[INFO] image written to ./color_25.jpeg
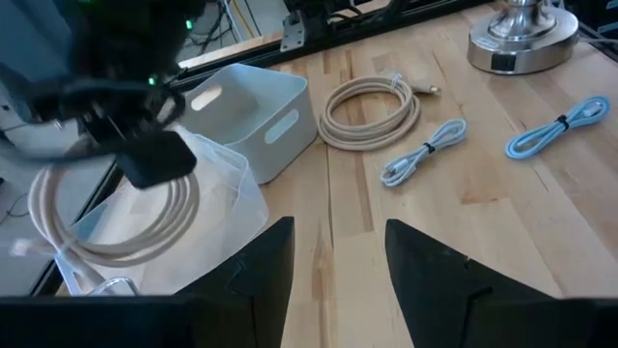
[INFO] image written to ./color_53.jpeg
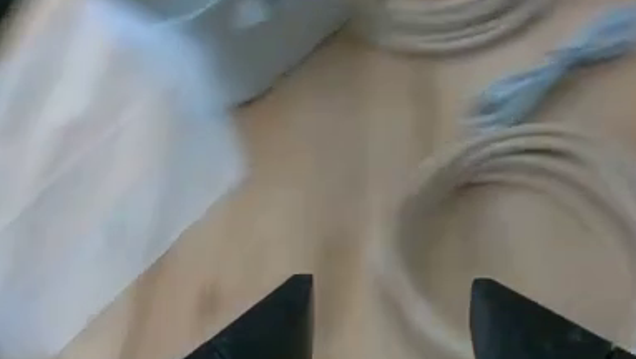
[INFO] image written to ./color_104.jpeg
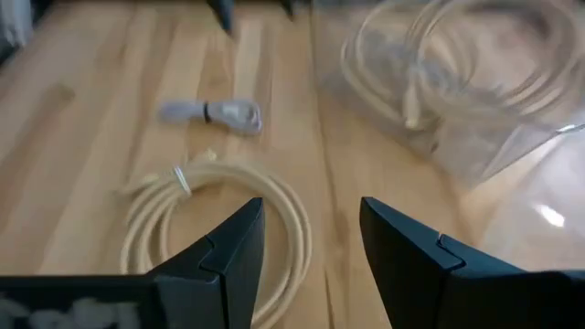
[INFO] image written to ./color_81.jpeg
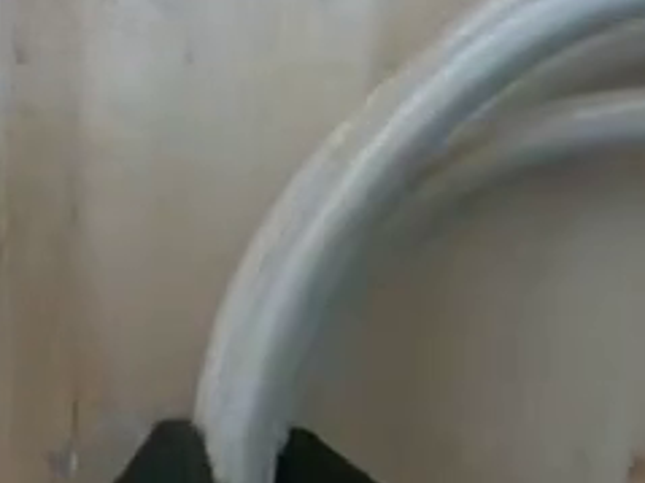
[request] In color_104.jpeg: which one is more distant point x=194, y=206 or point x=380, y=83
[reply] point x=380, y=83
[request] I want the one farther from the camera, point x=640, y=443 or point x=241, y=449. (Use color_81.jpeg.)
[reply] point x=640, y=443
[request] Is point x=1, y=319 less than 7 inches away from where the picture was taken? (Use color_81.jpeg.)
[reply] yes
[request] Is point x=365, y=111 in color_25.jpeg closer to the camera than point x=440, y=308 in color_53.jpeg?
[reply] no
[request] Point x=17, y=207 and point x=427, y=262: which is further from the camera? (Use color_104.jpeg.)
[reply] point x=17, y=207
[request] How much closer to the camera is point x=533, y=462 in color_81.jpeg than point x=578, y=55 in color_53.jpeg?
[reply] 6.8 inches
